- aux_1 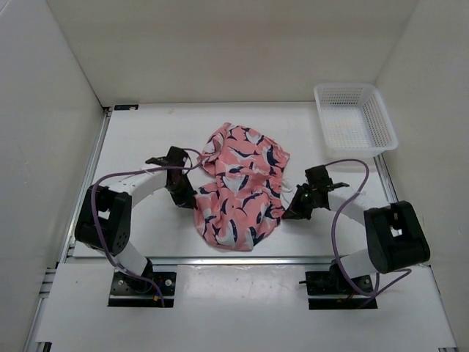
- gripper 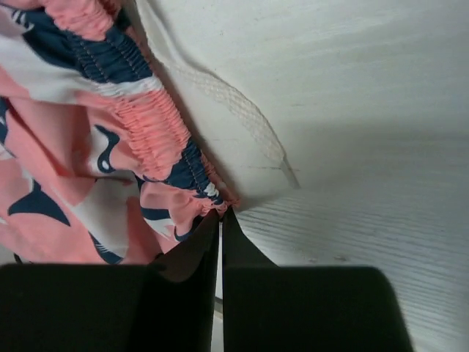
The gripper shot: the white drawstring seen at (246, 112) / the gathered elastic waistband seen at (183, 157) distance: 3.7 centimetres
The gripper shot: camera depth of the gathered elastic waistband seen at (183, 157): 12.6 centimetres
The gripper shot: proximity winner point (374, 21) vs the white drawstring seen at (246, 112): Point (374, 21)
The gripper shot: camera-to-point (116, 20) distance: 10.5 centimetres
